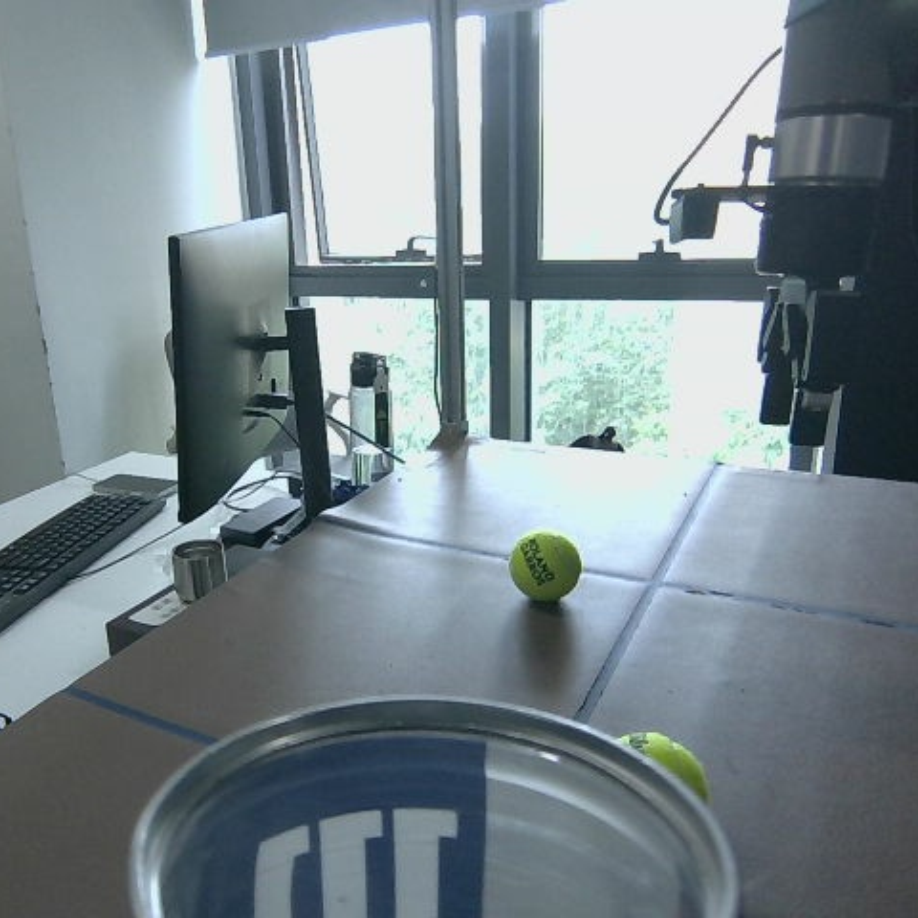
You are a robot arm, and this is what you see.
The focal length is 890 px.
What's the z-distance of the tennis ball near (544, 565) from the camera? -> approx. 84.1 centimeters
What does the tennis ball near (544, 565) measure across? -> approx. 6.5 centimeters
